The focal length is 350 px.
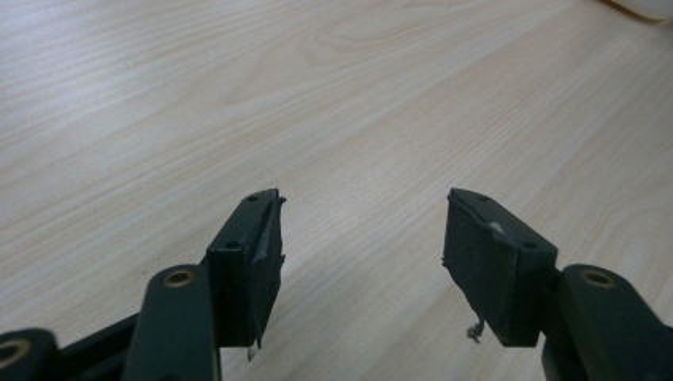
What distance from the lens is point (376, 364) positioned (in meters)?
0.115

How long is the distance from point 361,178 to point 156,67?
0.122m

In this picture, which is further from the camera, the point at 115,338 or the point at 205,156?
the point at 205,156

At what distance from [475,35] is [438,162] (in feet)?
0.423

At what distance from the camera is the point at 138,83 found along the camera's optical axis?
0.559 feet

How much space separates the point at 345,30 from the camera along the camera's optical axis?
22.1 cm

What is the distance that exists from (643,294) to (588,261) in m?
0.023

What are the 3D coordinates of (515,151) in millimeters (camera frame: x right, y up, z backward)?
(95, 21, -182)

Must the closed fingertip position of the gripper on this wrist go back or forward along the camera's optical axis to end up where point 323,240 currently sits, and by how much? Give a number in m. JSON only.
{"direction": "forward", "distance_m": 0.024}

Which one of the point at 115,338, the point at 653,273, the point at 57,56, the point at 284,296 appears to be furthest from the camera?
the point at 57,56

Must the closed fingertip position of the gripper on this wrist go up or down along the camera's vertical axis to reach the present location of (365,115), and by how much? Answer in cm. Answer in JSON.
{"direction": "up", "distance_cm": 4.7}

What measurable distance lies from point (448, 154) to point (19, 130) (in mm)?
193

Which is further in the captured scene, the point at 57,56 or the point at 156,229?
the point at 57,56

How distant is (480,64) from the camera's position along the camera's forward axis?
22.3 cm

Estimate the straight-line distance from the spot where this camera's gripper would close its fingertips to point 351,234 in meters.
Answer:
0.030

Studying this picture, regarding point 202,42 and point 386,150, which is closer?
point 386,150

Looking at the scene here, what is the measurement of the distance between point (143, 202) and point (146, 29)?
11.7cm

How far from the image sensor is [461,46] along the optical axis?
0.757 ft

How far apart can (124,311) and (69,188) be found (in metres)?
0.058

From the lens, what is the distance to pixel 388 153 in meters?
0.169

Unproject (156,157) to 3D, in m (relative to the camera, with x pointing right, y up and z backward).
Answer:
(-0.078, 0.014, -0.148)

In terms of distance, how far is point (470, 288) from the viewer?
0.280ft

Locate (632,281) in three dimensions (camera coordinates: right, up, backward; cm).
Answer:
(12.7, -3.9, -14.7)

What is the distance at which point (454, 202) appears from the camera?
9.3 cm

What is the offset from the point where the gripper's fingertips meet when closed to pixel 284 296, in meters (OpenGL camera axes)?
(-0.028, -0.030, -0.010)

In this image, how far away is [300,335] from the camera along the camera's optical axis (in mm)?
117

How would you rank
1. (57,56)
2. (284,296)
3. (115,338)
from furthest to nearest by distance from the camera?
(57,56) > (284,296) > (115,338)
